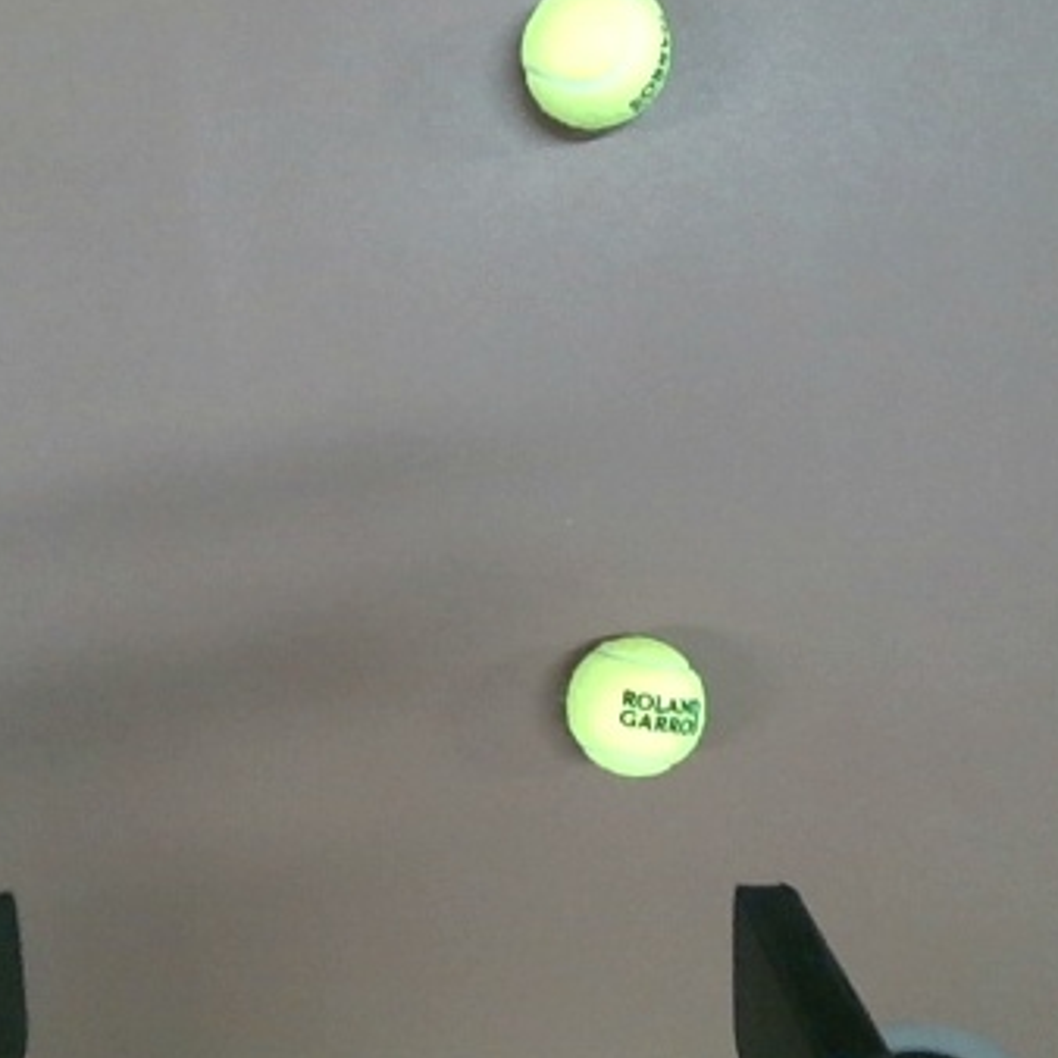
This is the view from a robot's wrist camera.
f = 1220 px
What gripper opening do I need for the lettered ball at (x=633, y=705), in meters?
The lettered ball at (x=633, y=705) has a width of 0.068 meters.
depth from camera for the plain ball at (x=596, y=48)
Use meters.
The plain ball at (x=596, y=48) has a depth from the camera of 0.526 meters.
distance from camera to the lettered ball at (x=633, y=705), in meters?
Along the camera's viewing axis, the lettered ball at (x=633, y=705) is 0.579 meters out.
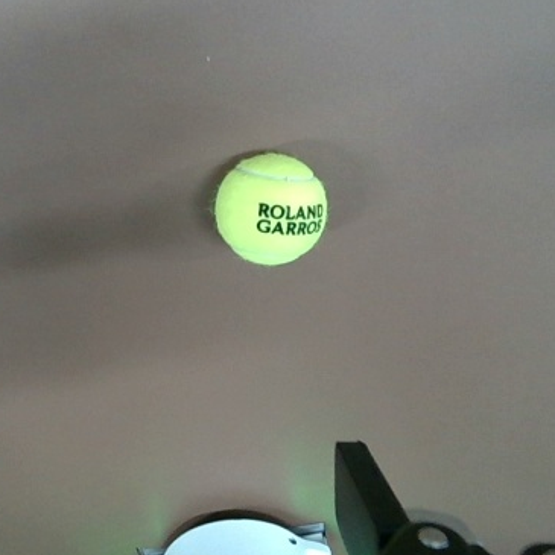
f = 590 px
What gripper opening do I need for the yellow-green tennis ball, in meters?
The yellow-green tennis ball has a width of 0.067 meters.
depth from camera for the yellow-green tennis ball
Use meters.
The yellow-green tennis ball has a depth from the camera of 0.332 meters.
